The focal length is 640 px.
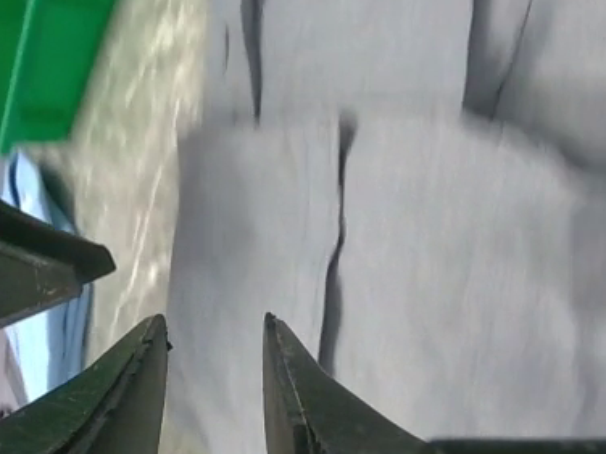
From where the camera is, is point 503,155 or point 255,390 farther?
point 255,390

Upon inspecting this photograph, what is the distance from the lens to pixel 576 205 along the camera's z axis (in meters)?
0.190

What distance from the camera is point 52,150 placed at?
0.629m

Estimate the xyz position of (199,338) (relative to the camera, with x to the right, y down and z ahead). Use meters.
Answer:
(-0.063, 0.068, 0.379)

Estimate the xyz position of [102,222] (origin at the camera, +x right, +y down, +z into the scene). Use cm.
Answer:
(-16.6, -0.3, 51.2)

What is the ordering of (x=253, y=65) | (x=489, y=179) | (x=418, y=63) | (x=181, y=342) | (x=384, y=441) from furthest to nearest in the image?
(x=181, y=342)
(x=253, y=65)
(x=418, y=63)
(x=489, y=179)
(x=384, y=441)

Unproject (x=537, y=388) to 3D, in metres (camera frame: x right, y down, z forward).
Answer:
(0.072, 0.050, 0.200)

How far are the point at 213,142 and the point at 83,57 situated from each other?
23.4cm

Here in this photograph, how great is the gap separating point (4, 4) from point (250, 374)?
536 millimetres

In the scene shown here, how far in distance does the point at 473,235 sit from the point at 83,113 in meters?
0.422

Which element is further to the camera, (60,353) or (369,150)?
(60,353)

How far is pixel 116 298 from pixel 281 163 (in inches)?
10.17

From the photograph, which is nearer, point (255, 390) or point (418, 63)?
point (418, 63)

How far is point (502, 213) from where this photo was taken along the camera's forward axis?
207 mm

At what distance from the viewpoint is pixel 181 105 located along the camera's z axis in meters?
0.390

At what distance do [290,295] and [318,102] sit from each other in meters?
0.087

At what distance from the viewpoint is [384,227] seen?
0.791 feet

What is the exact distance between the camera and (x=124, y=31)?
461 millimetres

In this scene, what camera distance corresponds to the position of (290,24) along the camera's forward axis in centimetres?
29.6

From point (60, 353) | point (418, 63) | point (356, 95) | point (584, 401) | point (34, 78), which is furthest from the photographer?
point (60, 353)

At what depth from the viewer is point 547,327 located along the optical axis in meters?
0.198

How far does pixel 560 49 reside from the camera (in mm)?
194

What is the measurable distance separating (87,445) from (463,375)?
0.172 m
